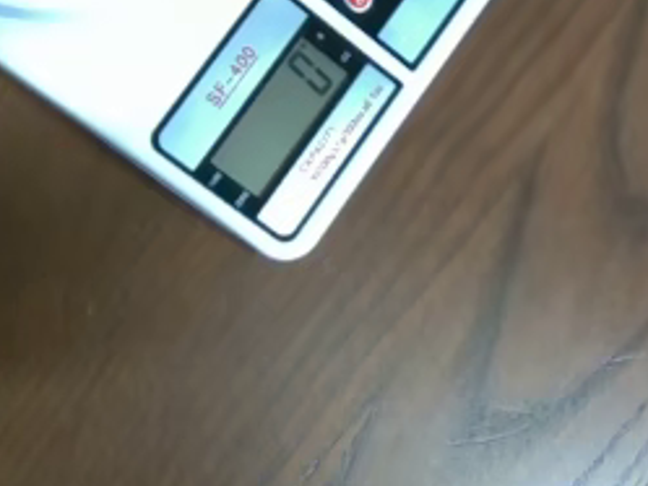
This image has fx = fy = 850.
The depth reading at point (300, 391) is twenty-nine centimetres.
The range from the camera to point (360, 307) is twenty-nine centimetres.
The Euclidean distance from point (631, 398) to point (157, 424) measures seventeen centimetres.
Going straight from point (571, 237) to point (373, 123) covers eight centimetres.
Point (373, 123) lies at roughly twenty-nine centimetres from the camera.
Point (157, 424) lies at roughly twenty-eight centimetres from the camera.
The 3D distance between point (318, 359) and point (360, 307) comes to two centimetres.
